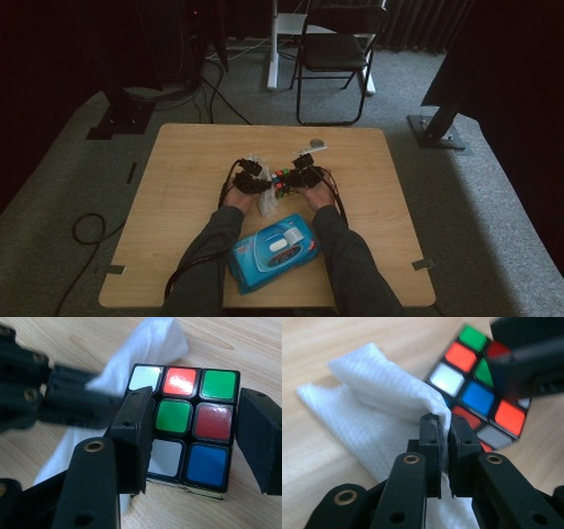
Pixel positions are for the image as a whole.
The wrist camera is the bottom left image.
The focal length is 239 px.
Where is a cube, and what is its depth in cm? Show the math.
Location: (183, 416)
Edge pixels: (158, 413), (190, 420)
Apparent span = sqrt((190 - 158)^2 + (420 - 413)^2) = 33 px
True span ≈ 1.4 cm
Distance from the camera = focal length * true span / apparent span = 239 * 1.4 / 33 = 10.1 cm
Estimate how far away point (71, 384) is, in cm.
11.6
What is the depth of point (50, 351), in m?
0.226
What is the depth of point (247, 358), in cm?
17.9
